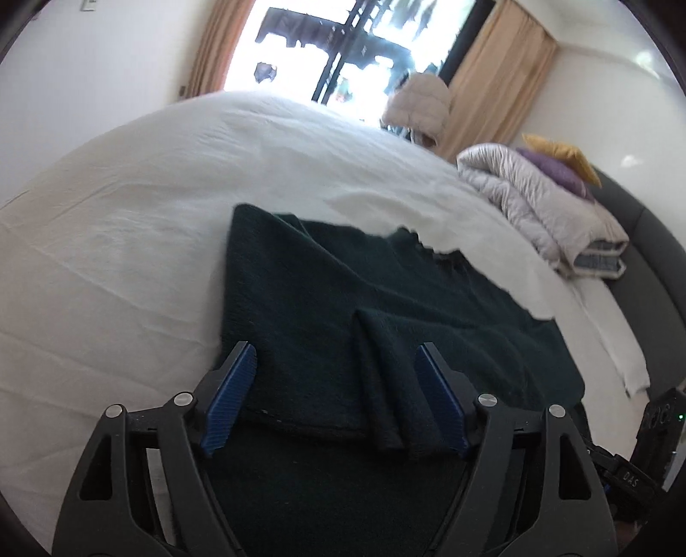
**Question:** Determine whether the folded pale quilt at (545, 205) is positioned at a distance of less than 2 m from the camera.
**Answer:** Yes

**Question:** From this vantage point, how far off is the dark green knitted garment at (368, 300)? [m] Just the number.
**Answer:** 0.188

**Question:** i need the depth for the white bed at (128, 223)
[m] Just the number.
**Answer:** 0.155

